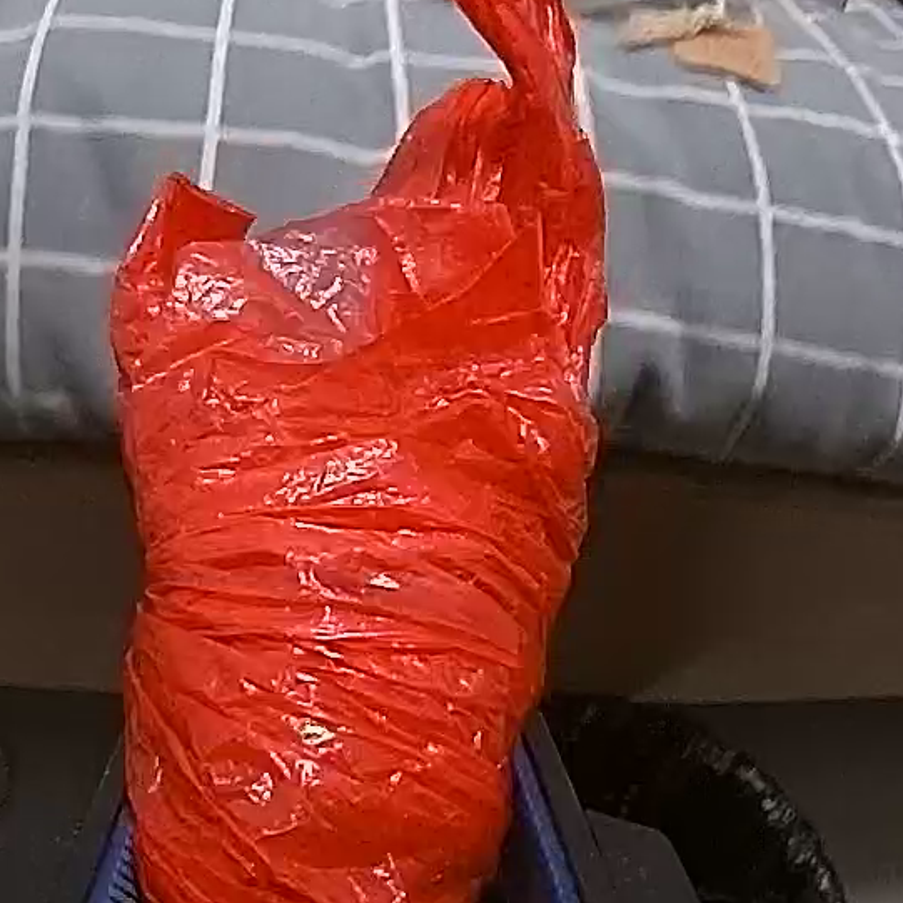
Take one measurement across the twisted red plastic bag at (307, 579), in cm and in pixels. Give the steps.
Real size ~ 4.5 cm
Endpoints: (141, 568), (565, 598)
Size in pixels = sqrt((565 - 141)**2 + (598 - 568)**2) = 425 px
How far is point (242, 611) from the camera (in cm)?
9.7
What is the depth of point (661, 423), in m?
0.257
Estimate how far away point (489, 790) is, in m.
0.095
